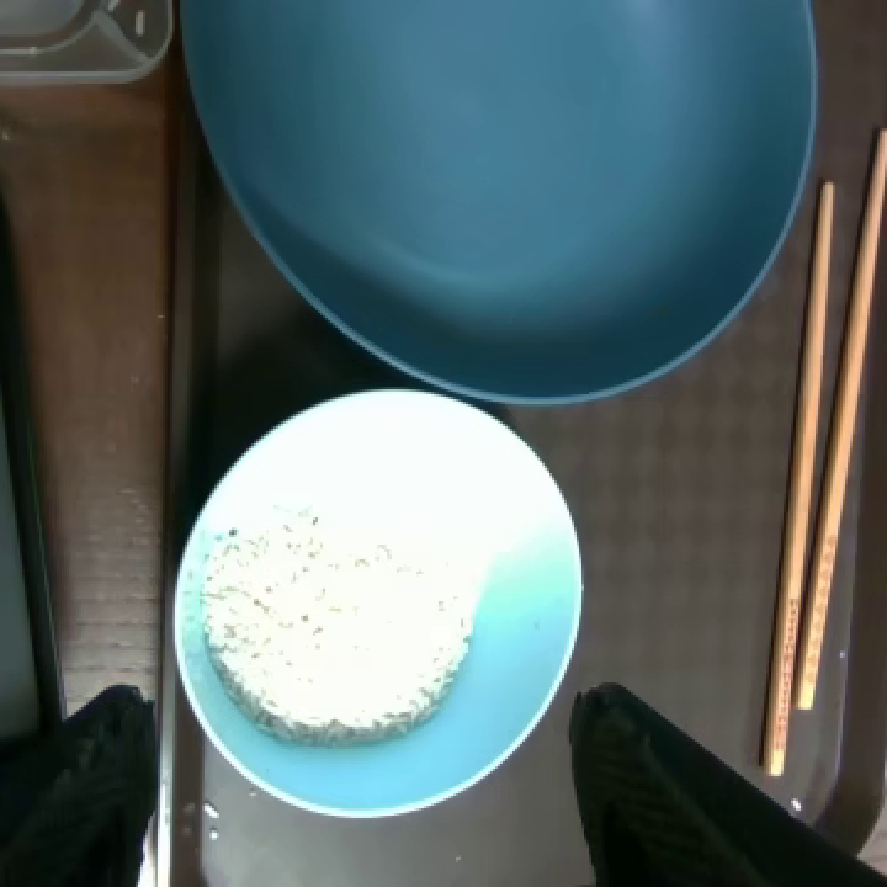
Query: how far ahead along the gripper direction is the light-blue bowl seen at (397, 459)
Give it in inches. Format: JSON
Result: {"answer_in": 6.2}
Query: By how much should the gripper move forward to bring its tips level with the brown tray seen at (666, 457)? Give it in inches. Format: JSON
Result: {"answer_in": 7.9}
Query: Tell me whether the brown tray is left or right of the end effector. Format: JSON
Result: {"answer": "right"}
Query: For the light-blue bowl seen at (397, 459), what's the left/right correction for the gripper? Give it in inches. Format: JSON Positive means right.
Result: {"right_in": 0.5}
